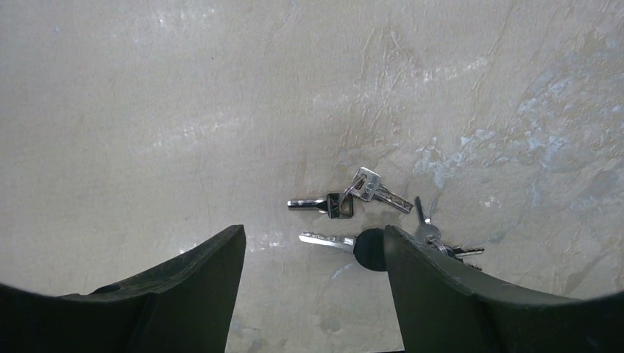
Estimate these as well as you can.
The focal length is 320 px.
In this image, is the small silver key @ x=367, y=187 less than 10cm from the tips of the fingers?
(1) Yes
(2) No
(1) Yes
